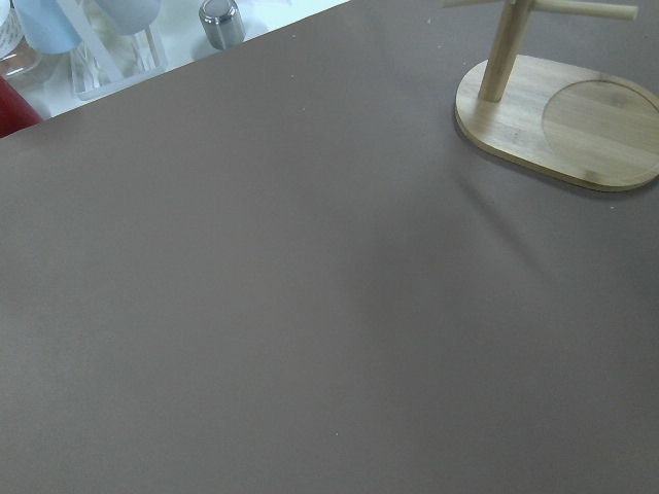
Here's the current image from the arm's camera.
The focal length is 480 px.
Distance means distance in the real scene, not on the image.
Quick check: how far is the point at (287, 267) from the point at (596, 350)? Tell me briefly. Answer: Around 11.0 in.
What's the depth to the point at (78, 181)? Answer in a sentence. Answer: It's roughly 20.3 in from the lens.
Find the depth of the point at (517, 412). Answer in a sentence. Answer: The camera is 15.4 in from the point at (517, 412).
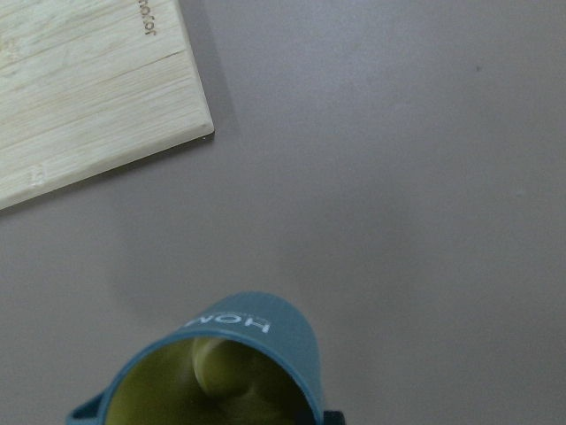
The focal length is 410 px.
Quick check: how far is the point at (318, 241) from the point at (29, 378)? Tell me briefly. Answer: Around 9.9 in.
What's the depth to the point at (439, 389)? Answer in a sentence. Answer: It's roughly 10.8 in from the lens.
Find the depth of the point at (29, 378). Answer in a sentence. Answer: The camera is 12.6 in from the point at (29, 378).
